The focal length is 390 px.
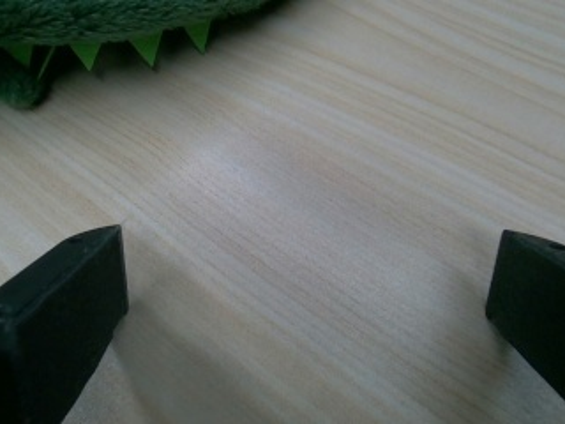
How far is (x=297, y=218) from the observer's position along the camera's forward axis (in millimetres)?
111

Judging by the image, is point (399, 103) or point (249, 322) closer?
point (249, 322)

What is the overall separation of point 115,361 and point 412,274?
0.079 metres

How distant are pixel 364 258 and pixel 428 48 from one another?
3.50 inches

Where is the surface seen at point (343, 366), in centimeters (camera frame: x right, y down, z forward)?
(1.5, 3.7, 9.3)

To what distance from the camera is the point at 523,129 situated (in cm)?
12.8

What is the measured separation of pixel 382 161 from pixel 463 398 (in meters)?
0.067

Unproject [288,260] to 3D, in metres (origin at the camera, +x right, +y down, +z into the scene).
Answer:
(0.002, 0.013, 0.105)

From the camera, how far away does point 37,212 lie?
10.9 cm

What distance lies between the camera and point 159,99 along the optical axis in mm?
129

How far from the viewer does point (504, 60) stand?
14.2 centimetres

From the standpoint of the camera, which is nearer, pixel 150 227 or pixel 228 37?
pixel 150 227

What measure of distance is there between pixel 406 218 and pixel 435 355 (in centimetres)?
3.8

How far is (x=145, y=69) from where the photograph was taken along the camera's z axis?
0.136m

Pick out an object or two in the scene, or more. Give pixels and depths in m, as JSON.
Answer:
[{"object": "toy", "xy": [55, 23], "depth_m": 0.104}]

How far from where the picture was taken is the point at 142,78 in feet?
0.439

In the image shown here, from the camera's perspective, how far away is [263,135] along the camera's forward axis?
0.406 ft

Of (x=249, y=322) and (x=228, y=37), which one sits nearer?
(x=249, y=322)
